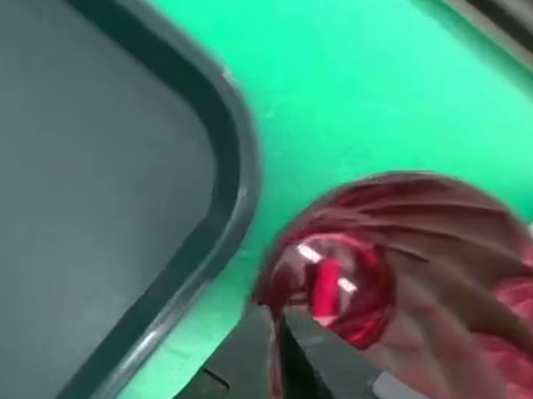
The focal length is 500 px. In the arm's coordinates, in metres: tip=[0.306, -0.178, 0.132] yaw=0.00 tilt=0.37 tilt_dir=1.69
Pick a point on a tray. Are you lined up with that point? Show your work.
Tray: at (5, 181)
Going straight down, the gripper lands at: (271, 287)
Gap right in the picture ~ -0.125 m
Gap up in the picture ~ 0.050 m
Picture right, in the arm's axes = (cos(yaw), sin(yaw)) = (cos(0.00), sin(0.00)) = (1.000, 0.000)
Picture up, in the arm's axes = (-sin(yaw), cos(yaw)) = (0.000, 1.000)
Move = gap right * picture right + gap up * picture up = -0.125 * (1.000, 0.000) + 0.050 * (0.000, 1.000) = (-0.125, 0.050) m
Goal = tip + move = (0.306, -0.178) + (-0.125, 0.050) = (0.181, -0.128) m
Length of the move = sqrt((-0.125)**2 + 0.050**2) = 0.135 m
Lined up (within 0.02 m)? 0.135 >= 0.02, so no
